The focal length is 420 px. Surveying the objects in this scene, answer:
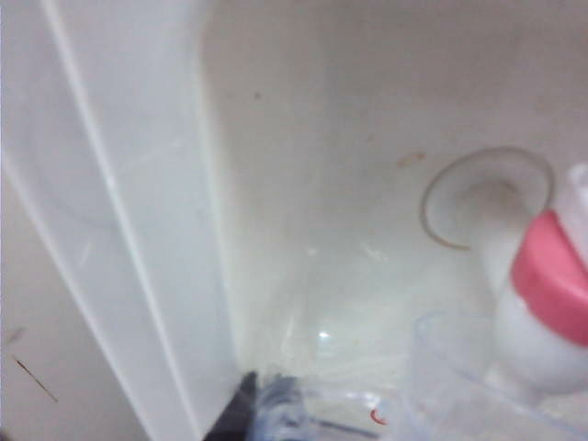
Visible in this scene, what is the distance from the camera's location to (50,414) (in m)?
0.21

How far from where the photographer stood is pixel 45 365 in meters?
0.20
